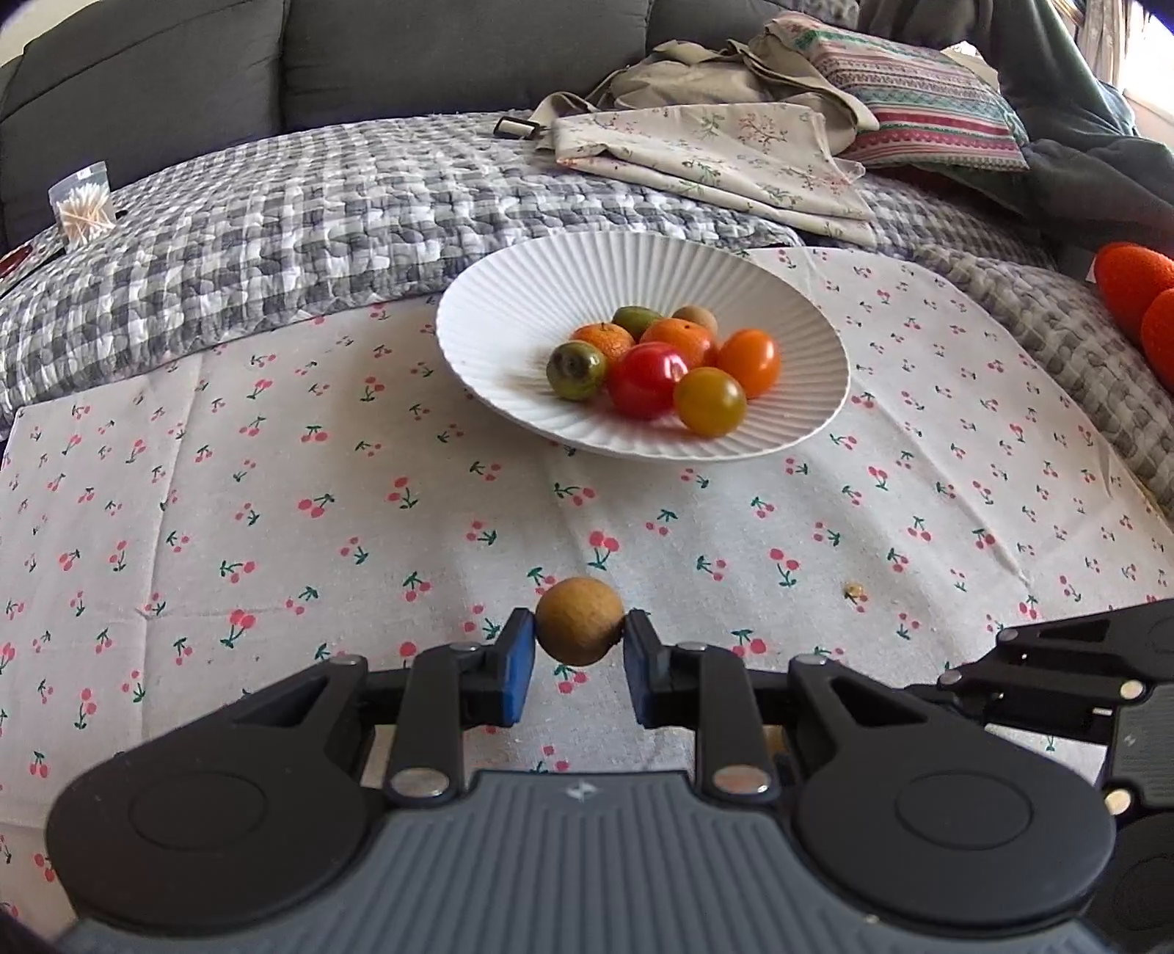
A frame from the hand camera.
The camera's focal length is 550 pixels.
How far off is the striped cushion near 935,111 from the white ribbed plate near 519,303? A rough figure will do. A straight line from the white ribbed plate near 519,303 to the striped cushion near 935,111 would be 63 cm long.
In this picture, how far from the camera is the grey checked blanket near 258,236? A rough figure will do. Seen from the camera, the grey checked blanket near 258,236 lies at a depth of 30 cm.
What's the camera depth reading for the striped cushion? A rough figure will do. The camera's distance to the striped cushion comes out to 45 cm.
